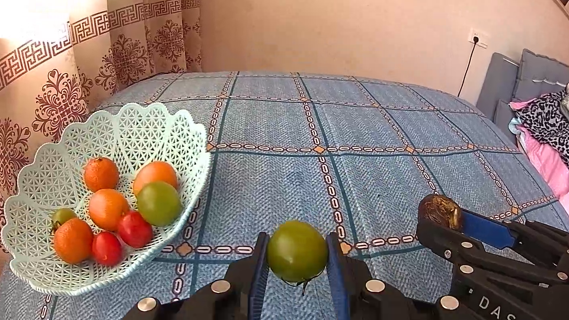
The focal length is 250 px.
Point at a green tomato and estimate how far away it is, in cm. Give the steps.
Location: (297, 251)
Edges: (271, 235), (323, 271)
Span in pixels = √((323 - 271)² + (271 - 235)²) = 63 px
True span ≈ 2.9 cm
Depth = focal length · true span / span in pixels = 250 · 2.9 / 63 = 11.5 cm
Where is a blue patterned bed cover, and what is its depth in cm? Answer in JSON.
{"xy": [339, 164], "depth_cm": 27.3}
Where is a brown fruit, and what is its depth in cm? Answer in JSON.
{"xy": [438, 211], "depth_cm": 15.3}
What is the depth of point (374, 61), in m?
1.119
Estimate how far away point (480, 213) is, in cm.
22.9
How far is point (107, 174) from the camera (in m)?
0.186
